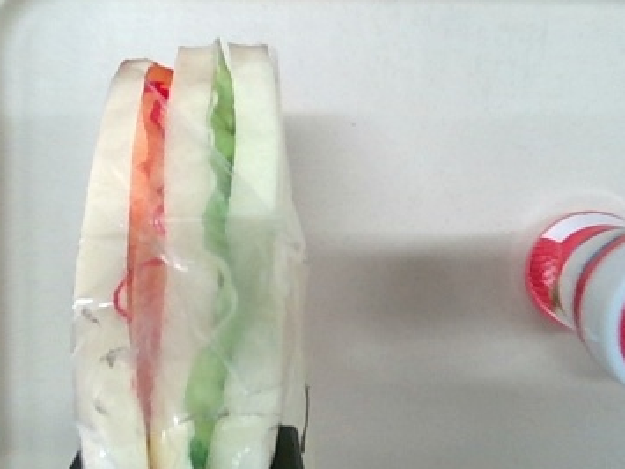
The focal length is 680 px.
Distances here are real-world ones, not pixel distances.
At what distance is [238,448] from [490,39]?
0.21 meters

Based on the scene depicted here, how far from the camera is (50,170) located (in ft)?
0.92

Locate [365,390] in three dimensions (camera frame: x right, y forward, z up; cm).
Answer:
(2.2, 29.9, -6.7)

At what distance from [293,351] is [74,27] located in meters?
0.19

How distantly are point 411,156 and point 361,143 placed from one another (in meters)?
0.02

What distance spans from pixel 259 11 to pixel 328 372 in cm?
15.4

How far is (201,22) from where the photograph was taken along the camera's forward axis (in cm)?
27.3

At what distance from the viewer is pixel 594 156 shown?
28.7cm

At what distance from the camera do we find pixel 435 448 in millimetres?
304

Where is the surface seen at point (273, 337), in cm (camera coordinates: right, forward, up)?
(-0.8, 13.1, -2.0)

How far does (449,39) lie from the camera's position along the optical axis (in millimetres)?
277

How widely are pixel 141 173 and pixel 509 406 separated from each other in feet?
0.71

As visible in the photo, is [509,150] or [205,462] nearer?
[205,462]

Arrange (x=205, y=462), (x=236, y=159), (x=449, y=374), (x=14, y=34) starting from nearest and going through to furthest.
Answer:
(x=205, y=462), (x=236, y=159), (x=14, y=34), (x=449, y=374)

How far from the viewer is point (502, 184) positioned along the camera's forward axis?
287 mm

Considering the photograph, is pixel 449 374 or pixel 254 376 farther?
pixel 449 374

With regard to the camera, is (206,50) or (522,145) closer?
(206,50)

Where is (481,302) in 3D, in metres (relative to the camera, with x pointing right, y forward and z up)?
(0.069, 0.295, -0.028)

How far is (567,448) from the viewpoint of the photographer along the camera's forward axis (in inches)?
12.06

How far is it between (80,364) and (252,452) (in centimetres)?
3.6

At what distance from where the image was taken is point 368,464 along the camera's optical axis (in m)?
0.30

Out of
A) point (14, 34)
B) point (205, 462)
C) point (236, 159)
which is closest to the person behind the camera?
point (205, 462)

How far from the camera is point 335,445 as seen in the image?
303 mm
